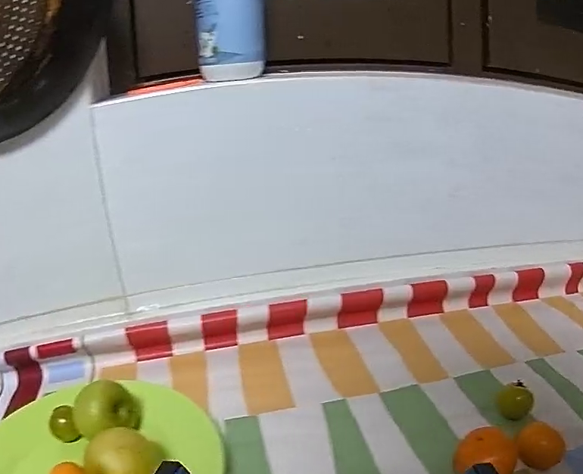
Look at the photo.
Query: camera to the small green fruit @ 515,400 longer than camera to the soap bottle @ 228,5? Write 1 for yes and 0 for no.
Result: 0
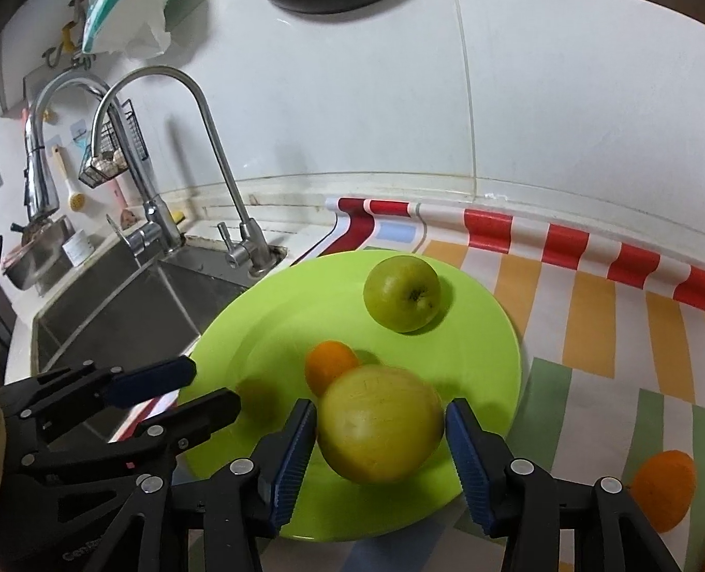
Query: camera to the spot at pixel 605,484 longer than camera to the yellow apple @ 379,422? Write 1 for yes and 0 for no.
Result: 0
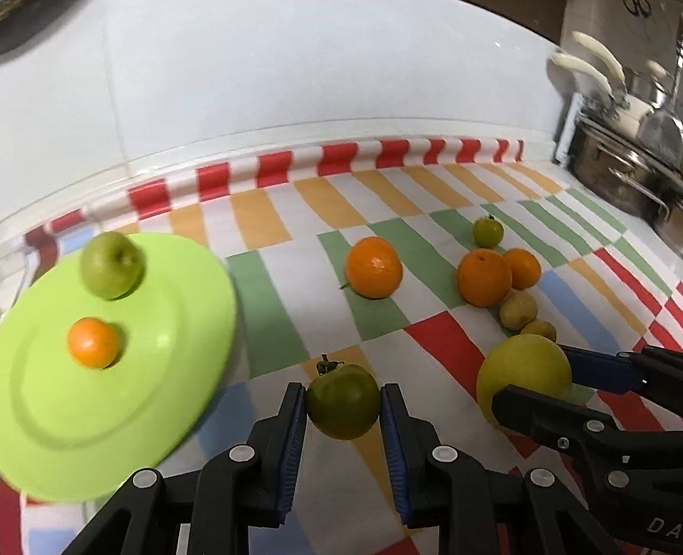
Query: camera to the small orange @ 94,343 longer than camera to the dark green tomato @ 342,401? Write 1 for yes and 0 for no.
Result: 1
